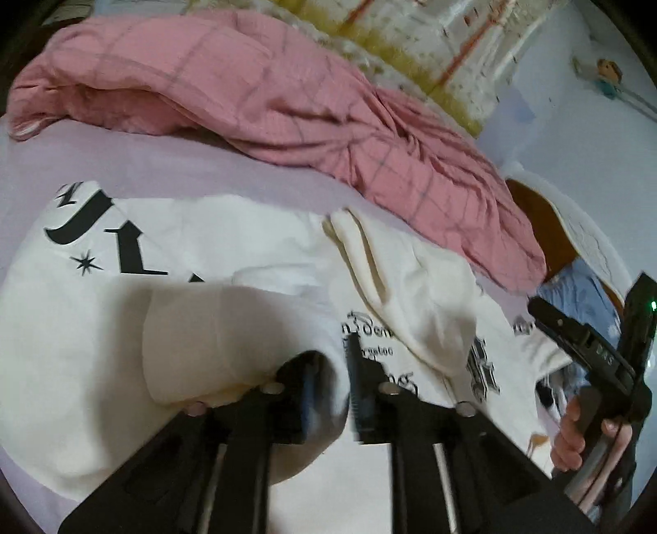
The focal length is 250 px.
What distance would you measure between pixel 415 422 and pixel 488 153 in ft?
5.212

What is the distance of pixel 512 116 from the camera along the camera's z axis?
3.069 ft

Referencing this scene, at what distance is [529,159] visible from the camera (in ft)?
3.505

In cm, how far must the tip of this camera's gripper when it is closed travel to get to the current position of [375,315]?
13.2

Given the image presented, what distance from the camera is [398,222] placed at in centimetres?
47.5

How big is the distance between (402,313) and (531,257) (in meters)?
0.873

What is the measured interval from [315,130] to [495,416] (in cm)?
52.5

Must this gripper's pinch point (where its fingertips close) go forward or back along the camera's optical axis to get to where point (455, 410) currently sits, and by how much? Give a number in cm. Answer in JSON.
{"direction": "back", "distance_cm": 6.7}

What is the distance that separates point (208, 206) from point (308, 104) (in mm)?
269

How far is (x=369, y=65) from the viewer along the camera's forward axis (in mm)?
682

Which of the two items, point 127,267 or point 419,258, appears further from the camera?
point 419,258

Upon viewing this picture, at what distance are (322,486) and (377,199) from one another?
46.2cm

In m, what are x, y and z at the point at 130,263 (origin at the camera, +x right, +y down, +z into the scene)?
(-0.139, -0.007, 0.138)

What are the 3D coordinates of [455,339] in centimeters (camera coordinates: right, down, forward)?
(17.4, 8.9, 30.2)

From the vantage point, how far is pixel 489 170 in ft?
2.246

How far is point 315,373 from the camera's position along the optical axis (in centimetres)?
9.5

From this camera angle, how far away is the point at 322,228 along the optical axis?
11.41 inches

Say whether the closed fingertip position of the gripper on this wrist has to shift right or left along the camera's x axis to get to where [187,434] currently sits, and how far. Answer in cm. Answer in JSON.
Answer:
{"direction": "left", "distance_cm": 3.9}

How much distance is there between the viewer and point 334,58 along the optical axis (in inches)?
16.77

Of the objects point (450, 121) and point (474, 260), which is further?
point (450, 121)

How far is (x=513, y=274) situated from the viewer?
684mm

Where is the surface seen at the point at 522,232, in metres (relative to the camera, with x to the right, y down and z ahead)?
(0.753, -0.157, 0.747)

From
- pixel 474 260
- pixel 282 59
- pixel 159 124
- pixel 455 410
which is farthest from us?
pixel 474 260

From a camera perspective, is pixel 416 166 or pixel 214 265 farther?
pixel 416 166

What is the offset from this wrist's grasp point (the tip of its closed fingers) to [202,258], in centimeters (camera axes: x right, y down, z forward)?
(-9.5, -4.7, 4.5)

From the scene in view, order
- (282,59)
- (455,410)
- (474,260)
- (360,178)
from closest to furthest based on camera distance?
(455,410), (282,59), (360,178), (474,260)

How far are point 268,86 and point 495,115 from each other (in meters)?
1.323
